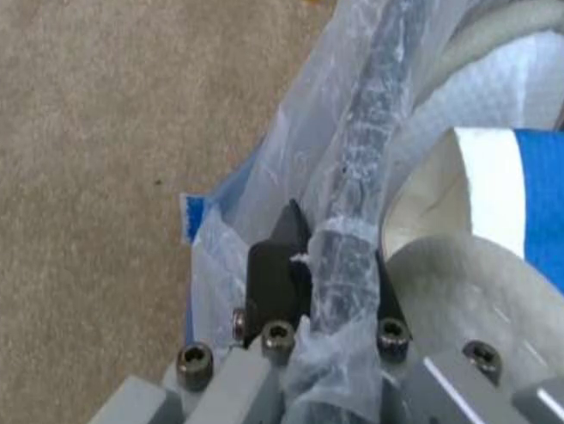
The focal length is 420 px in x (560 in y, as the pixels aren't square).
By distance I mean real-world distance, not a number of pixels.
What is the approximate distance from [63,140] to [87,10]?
132 mm

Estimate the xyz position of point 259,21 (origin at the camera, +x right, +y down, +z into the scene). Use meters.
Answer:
(-0.026, -0.166, 0.501)

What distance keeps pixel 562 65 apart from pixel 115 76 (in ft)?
1.30

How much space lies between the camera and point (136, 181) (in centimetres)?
39.3

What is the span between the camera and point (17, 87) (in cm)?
40.8

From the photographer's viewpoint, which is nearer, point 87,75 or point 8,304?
point 8,304

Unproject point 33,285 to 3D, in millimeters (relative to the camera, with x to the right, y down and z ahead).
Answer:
(-207, 46, 341)

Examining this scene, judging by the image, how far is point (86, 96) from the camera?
418 millimetres

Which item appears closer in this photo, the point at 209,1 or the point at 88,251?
the point at 88,251

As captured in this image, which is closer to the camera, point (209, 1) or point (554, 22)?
point (554, 22)

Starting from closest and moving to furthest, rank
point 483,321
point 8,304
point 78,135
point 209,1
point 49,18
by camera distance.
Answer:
point 483,321
point 8,304
point 78,135
point 49,18
point 209,1

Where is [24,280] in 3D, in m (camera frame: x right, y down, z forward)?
(-0.214, 0.043, 0.341)

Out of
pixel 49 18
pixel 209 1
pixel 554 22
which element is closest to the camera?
pixel 554 22

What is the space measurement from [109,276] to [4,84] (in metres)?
0.19

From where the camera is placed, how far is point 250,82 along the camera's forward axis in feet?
1.52

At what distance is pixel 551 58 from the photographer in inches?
5.80

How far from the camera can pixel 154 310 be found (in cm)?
35.1

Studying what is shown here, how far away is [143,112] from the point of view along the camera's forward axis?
0.42 metres

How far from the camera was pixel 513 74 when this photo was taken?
0.468ft

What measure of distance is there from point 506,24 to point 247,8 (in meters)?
0.41

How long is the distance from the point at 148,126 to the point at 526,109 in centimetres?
34.8

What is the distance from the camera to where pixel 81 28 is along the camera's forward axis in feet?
1.48

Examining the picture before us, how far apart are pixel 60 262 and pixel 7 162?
0.305ft
